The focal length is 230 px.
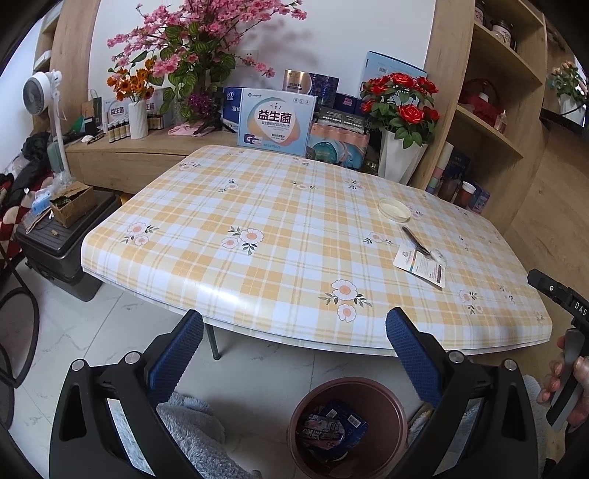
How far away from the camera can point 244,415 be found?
20.35 inches

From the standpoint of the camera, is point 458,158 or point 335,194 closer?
point 335,194

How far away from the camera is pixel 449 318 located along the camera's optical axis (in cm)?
29.3

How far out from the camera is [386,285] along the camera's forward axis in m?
0.333

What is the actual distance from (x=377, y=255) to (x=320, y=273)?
0.409 feet

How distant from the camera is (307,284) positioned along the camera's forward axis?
311 millimetres

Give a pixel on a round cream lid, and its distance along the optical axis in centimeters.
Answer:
[394, 209], 53.4 centimeters

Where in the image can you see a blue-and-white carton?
(276,122)

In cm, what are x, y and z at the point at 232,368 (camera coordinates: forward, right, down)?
(62.6, -19.4, 39.3)

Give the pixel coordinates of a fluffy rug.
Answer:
[191, 427]

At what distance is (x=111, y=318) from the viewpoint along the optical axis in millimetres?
625

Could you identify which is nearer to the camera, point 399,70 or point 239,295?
point 239,295

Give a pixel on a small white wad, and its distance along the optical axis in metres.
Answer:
[438,255], 0.394 metres

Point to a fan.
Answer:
[41,92]

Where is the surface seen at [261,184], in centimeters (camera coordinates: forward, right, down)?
(51.2, -7.2, -14.0)

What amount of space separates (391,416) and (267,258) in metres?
0.456

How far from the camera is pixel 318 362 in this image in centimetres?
69.1

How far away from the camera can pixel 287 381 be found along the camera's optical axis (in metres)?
0.625

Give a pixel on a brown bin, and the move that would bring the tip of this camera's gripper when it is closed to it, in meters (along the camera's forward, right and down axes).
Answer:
(372,402), offset (0.292, 0.190, 0.341)

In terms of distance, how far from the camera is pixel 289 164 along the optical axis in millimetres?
635

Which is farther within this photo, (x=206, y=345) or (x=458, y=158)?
(x=458, y=158)

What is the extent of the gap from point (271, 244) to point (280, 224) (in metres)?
0.059

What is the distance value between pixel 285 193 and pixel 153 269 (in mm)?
316
